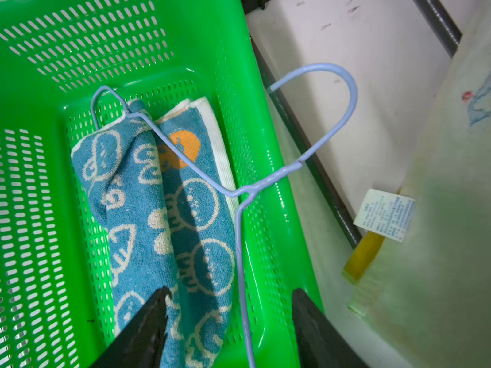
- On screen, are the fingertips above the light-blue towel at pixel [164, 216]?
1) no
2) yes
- 1)
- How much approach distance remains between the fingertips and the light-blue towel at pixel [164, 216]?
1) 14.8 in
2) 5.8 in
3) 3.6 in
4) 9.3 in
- 3)
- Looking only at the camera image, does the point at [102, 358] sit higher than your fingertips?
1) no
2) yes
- 1)
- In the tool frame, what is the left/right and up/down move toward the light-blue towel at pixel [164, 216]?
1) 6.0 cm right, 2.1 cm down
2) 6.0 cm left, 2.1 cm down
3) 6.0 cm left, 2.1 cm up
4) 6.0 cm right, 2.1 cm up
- 2)
